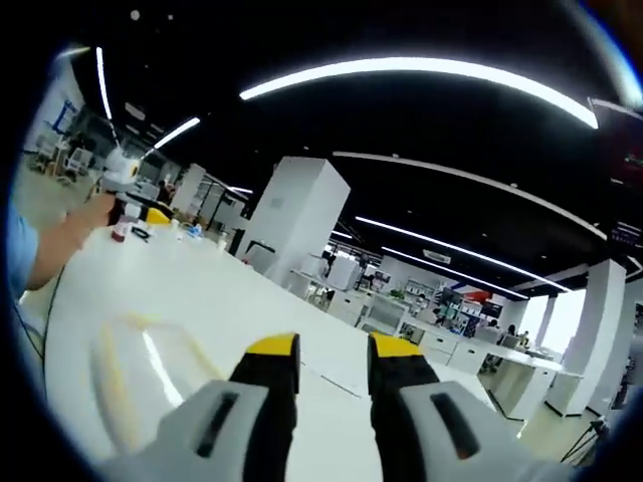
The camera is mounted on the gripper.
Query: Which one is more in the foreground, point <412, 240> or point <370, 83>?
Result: point <370, 83>
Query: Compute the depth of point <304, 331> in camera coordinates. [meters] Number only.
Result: 0.70
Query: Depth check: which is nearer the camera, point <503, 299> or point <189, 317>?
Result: point <189, 317>
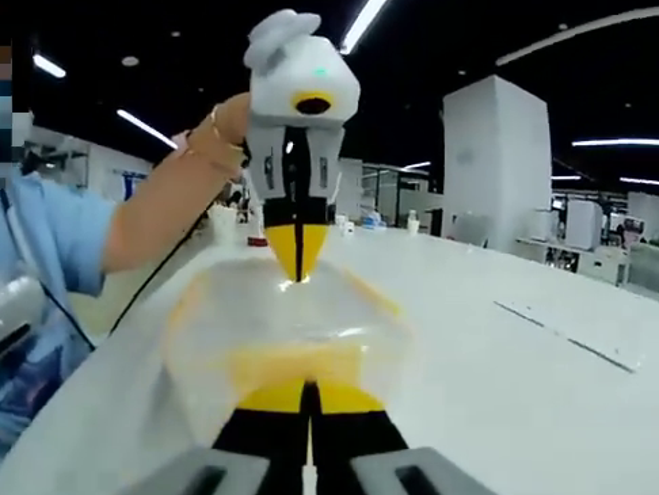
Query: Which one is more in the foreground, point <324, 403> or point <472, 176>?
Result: point <324, 403>
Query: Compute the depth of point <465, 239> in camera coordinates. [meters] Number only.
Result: 1.78
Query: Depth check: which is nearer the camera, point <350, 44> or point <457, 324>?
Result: point <457, 324>
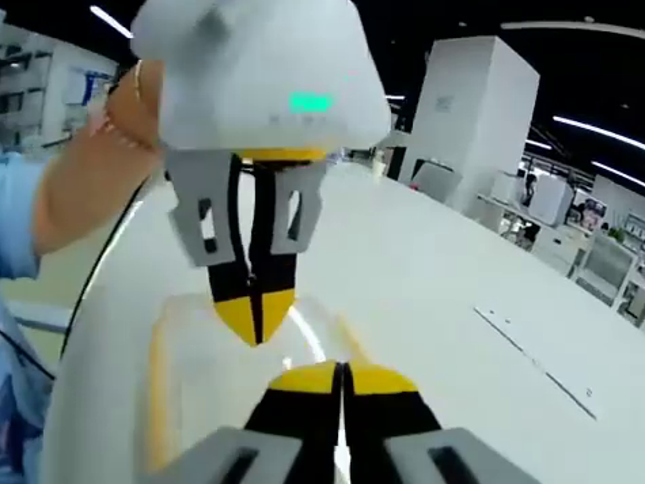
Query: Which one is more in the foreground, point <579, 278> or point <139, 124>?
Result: point <139, 124>
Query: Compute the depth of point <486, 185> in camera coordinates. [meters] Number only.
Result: 2.74
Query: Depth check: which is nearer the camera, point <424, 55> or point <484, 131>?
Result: point <484, 131>
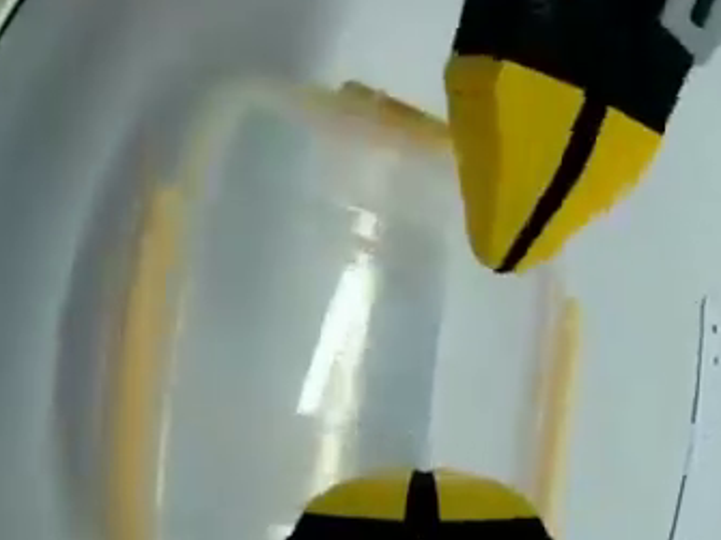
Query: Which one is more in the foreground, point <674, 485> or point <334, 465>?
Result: point <334, 465>
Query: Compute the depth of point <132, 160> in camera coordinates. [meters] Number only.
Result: 0.17
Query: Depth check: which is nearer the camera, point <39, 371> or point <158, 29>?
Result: point <39, 371>
